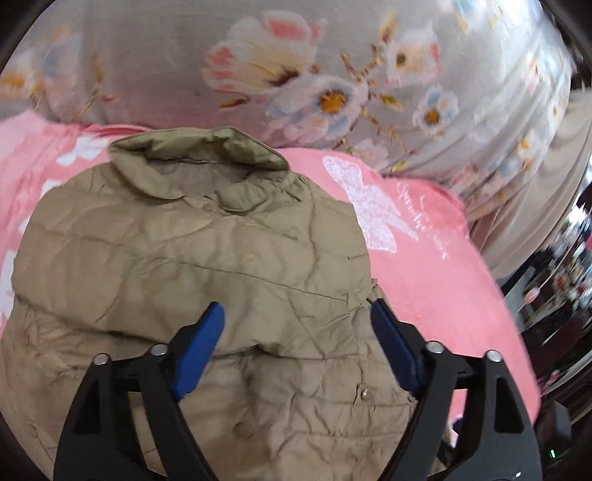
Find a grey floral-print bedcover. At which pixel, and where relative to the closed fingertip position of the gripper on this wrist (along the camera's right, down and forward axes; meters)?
(333, 74), offset (0.071, -0.344, 0.207)

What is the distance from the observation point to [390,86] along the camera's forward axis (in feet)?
1.293

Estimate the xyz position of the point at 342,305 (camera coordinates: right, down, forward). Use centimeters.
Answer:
(5.3, 7.4, 24.9)

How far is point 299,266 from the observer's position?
257 mm

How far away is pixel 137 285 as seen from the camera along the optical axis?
17.4cm

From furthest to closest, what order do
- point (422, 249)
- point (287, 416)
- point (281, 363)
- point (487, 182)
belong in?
point (487, 182) → point (422, 249) → point (281, 363) → point (287, 416)

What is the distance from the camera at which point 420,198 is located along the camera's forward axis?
0.634 meters

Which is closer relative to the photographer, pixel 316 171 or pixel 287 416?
pixel 287 416

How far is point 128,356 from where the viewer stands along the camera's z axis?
4.97 inches

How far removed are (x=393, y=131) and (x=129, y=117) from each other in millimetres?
623

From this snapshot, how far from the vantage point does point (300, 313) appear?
0.739 ft

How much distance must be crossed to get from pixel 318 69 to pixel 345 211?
263 millimetres

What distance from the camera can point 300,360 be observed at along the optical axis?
0.184 meters

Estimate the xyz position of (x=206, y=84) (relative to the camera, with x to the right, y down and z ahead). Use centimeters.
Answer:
(-15.2, -26.4, 29.9)

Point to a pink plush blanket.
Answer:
(444, 278)

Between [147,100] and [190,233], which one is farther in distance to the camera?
[147,100]

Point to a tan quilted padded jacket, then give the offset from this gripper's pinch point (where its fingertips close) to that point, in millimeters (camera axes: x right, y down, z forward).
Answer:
[192,259], offset (-109, -15, 93)

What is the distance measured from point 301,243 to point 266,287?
0.071 m

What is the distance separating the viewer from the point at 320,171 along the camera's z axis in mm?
490

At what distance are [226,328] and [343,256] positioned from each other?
6.63 inches
